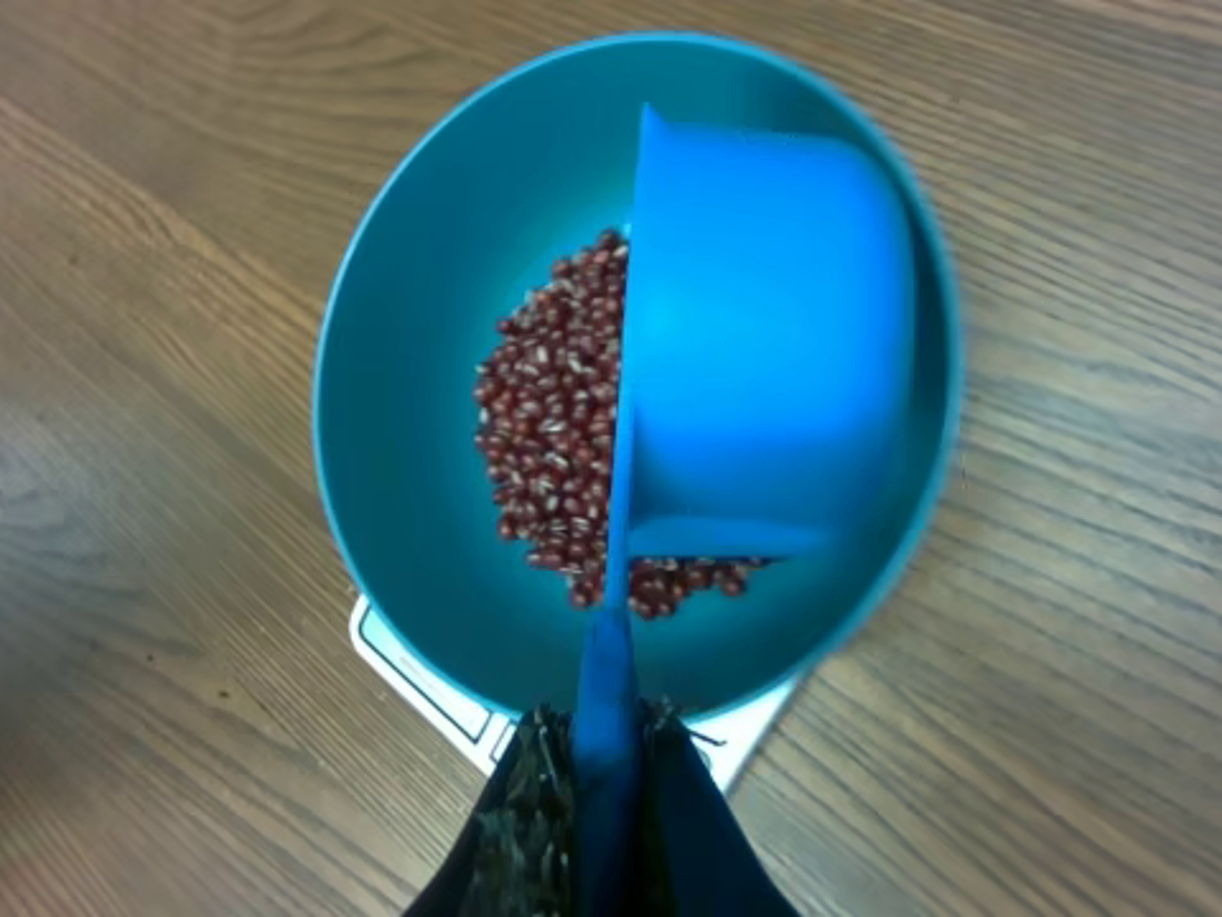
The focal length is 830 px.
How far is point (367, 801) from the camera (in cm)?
33.0
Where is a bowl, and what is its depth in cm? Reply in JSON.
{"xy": [507, 189], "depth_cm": 24.3}
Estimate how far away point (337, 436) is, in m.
0.229
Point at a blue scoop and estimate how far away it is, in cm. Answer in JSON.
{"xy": [772, 278], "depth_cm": 13.0}
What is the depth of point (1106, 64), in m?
0.253
